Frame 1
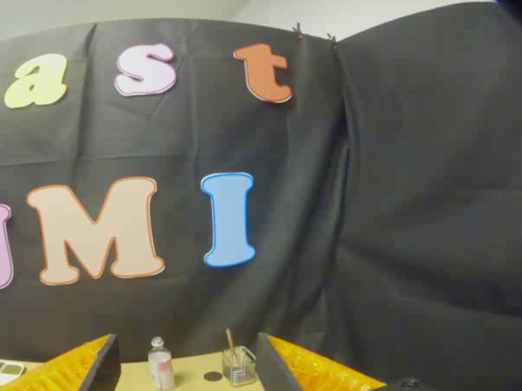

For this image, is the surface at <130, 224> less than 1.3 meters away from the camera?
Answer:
Yes
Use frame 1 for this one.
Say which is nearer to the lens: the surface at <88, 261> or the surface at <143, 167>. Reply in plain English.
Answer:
Of the surface at <88, 261> and the surface at <143, 167>, the shallower in depth is the surface at <88, 261>.
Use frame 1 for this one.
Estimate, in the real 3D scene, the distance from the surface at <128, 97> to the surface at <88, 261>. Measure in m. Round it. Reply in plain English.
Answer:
The straight-line distance between the surface at <128, 97> and the surface at <88, 261> is 0.58 meters.
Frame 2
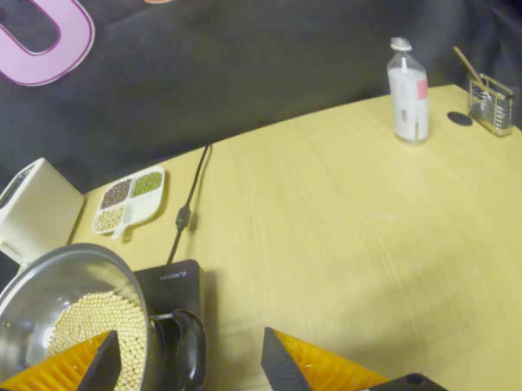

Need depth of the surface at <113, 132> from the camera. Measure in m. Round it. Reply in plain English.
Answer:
The surface at <113, 132> sits 0.50 meters from the camera.
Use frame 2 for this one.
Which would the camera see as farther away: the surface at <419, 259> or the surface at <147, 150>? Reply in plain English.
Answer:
In terms of distance to the camera, between the surface at <419, 259> and the surface at <147, 150> the larger belongs to the surface at <147, 150>.
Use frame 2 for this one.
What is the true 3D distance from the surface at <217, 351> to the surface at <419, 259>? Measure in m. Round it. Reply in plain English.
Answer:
As the crow flies, the surface at <217, 351> to the surface at <419, 259> is 0.25 meters.
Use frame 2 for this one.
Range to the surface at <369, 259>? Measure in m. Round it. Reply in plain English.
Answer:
The camera is separated from the surface at <369, 259> by 0.29 meters.
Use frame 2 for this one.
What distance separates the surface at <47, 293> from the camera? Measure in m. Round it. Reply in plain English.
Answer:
The range from the camera to the surface at <47, 293> is 0.23 meters.
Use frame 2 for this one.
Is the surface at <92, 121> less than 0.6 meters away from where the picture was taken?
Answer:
Yes
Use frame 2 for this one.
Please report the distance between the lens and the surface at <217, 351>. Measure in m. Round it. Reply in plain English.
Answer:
The estimated depth of the surface at <217, 351> from the camera is 0.25 meters.
